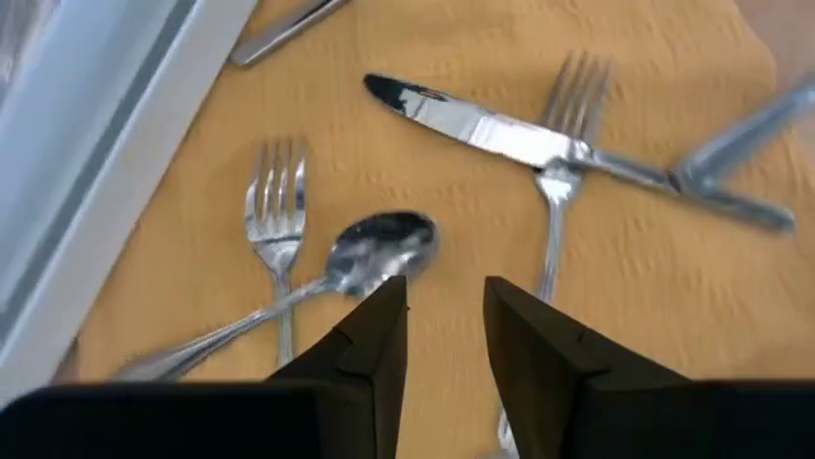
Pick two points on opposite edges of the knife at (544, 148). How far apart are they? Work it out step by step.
Actual span ≈ 21.8 cm
Edges: (367, 88), (783, 230)
Span in the image = √((783 - 367)² + (230 - 88)²) = 440 px
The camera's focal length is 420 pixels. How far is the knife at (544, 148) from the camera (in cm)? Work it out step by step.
Depth = focal length · actual span / span in the image = 420 · 21.8 / 440 = 20.8 cm
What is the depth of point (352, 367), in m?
0.061
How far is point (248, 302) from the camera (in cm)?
20.7
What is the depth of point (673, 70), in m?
0.213
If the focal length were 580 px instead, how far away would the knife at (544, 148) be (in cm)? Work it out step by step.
Depth = focal length · actual span / span in the image = 580 · 21.8 / 440 = 28.7 cm
